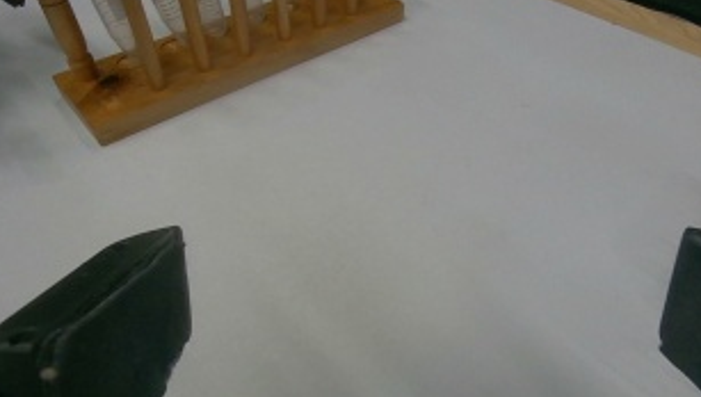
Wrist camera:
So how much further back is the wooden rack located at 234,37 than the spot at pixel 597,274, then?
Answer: 5.0 inches.
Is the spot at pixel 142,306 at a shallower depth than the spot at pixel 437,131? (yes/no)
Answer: Yes.
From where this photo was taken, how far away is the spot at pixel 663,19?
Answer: 17.3 inches.
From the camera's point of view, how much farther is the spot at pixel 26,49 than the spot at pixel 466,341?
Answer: 6.8 inches.
